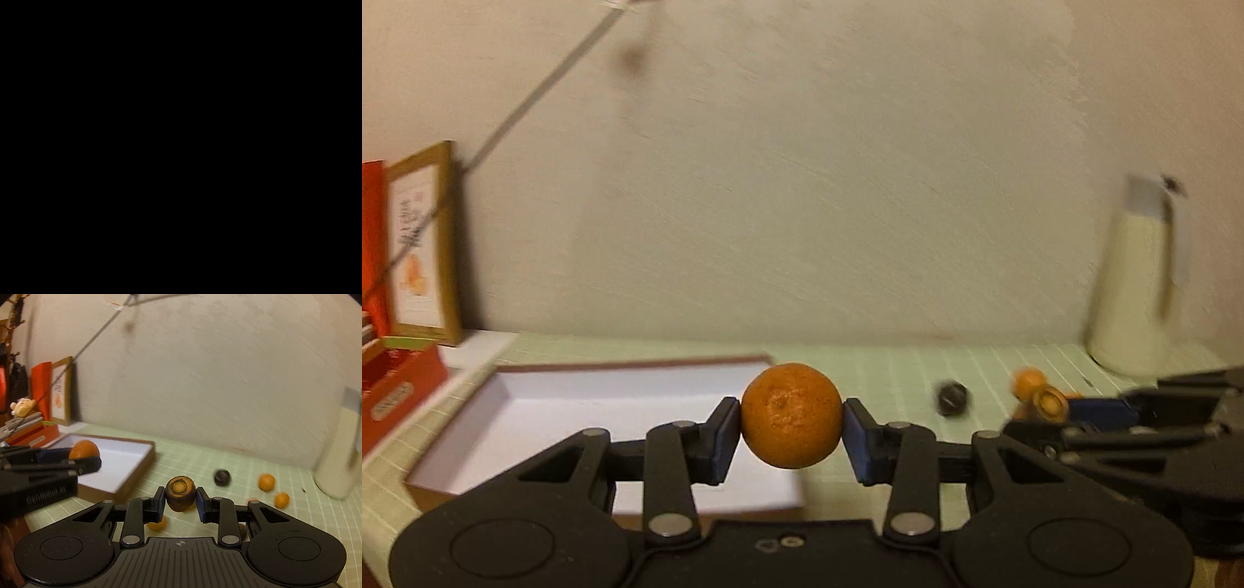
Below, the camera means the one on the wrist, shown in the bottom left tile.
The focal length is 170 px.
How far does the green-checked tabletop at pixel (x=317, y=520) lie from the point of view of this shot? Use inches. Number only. 9.6
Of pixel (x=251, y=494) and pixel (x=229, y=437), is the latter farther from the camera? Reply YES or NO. YES
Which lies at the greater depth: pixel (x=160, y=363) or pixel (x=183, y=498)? pixel (x=160, y=363)
